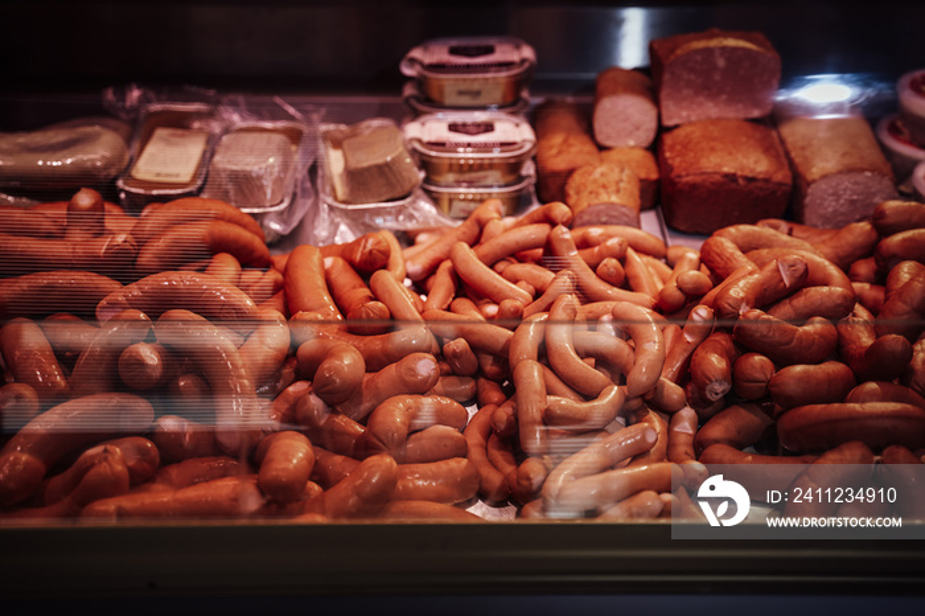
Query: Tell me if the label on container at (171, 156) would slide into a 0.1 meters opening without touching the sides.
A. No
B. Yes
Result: B
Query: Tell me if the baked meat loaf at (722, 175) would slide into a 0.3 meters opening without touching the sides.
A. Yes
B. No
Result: A
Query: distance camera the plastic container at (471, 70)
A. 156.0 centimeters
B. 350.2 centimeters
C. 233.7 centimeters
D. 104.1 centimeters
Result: D
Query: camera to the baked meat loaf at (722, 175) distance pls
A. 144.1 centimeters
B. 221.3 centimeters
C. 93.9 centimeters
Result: C
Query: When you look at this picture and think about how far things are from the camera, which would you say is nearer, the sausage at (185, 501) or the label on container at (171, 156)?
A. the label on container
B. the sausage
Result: B
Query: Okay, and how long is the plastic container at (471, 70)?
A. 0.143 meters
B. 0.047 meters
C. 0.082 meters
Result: A
